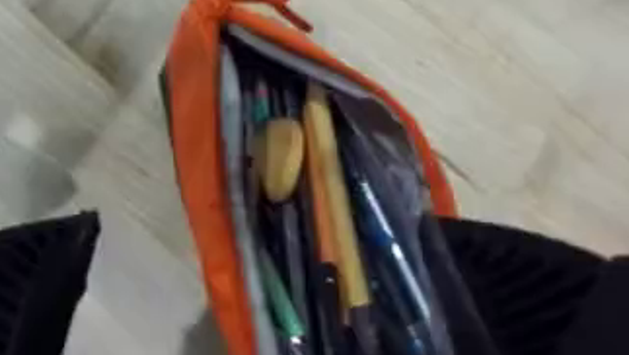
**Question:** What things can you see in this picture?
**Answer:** An open orange-edged pouch full of pens and pencils sits on a pale wood-look surface, with dark gripper parts at the sides.

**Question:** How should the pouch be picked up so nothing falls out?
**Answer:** Keep its opening facing up and grip it gently.

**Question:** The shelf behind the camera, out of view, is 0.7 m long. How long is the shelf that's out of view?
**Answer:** 0.7 m

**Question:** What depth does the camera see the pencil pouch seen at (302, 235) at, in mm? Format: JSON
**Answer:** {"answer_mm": 357}

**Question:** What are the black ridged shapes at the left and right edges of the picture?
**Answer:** The gripper's fingers

